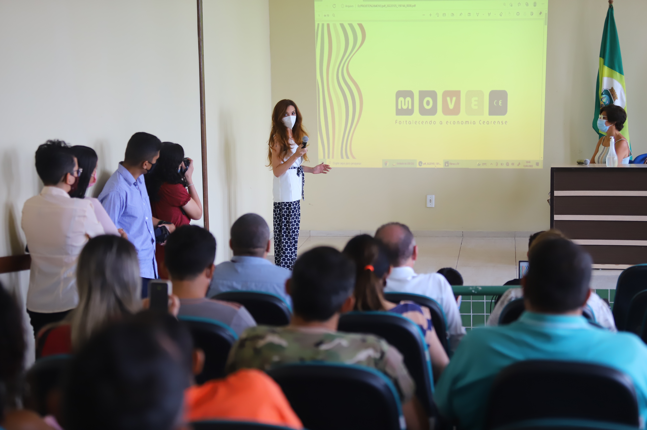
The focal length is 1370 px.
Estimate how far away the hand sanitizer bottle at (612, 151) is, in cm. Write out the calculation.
Edges: (612, 136), (611, 167)
Physical span ≈ 27.4 cm
Span in pixels = √((612 − 611)² + (167 − 136)²) = 31 px
Depth = focal length × physical span / span in pixels = 1370 × 27.4 / 31 = 1210.9 cm
